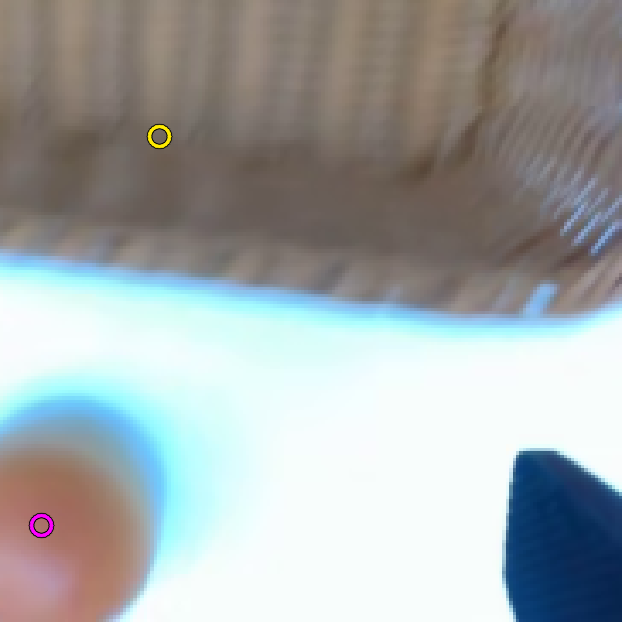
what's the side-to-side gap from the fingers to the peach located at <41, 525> 4.6 cm to the left
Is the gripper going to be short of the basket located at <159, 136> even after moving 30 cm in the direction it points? Nope
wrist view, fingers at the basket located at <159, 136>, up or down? Up
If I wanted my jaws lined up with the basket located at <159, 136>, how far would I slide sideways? 1.3 cm to the left
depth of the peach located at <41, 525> Around 25.2 cm
